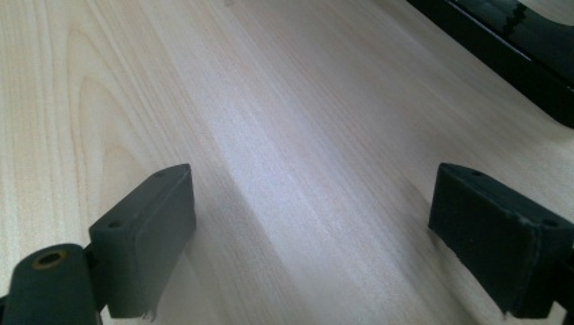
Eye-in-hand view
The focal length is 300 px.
1. What's the camera's distance to point <570, 205>?
a) 64mm
b) 102mm
b
2. I want the one farther from the camera, point <35, 54> or point <519, 217>.
a) point <519, 217>
b) point <35, 54>
b
3. Which would the camera see as farther away: point <123, 83> or point <447, 172>?
a) point <447, 172>
b) point <123, 83>
b
4. i need the depth for point <238, 304>
a) 50mm
b) 28mm
c) 89mm
d) 158mm
c
5. Where along the depth axis is point <22, 81>, counting from the camera?
a) 135mm
b) 239mm
a
